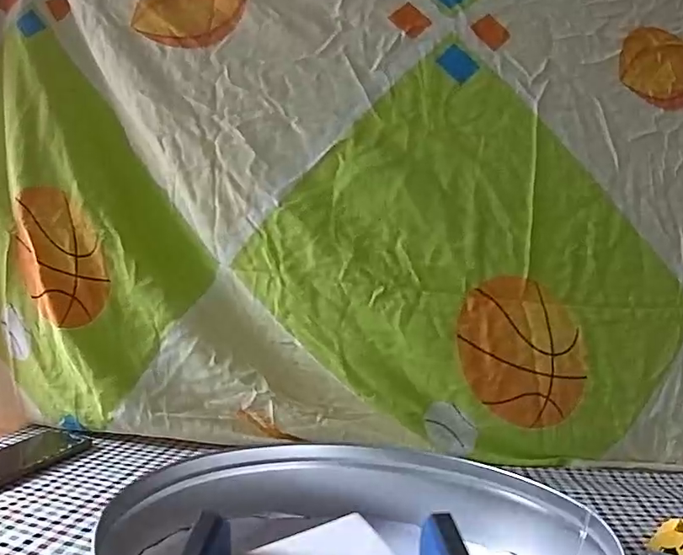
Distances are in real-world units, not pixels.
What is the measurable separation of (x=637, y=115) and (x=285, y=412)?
1.777 feet

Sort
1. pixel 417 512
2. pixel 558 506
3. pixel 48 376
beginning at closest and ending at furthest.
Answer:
pixel 558 506, pixel 417 512, pixel 48 376

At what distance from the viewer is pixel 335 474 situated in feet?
1.17

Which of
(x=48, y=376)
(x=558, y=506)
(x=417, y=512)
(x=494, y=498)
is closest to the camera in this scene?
(x=558, y=506)

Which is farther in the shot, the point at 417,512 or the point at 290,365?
the point at 290,365

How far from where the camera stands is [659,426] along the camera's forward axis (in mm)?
515

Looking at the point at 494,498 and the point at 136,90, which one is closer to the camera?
the point at 494,498

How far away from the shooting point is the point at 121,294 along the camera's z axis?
0.53m

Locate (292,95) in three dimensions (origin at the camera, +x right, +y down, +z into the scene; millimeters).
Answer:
(-49, -197, 526)

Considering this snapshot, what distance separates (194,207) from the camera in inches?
21.01

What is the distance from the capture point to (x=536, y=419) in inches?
20.42

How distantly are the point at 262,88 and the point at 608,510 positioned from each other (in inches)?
21.69

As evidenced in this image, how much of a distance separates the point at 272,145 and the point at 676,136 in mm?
477

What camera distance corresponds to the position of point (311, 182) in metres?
0.52

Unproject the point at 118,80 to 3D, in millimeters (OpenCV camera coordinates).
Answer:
(-251, -243, 535)

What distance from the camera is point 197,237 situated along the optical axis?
1.768 ft

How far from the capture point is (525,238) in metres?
0.52

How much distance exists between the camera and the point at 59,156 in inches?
20.76

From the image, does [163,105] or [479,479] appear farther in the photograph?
[163,105]

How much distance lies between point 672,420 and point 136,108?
721 mm

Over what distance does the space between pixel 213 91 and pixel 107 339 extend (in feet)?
0.97

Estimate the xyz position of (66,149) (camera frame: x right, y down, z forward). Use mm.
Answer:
(-312, -165, 529)

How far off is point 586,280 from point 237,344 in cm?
38.4
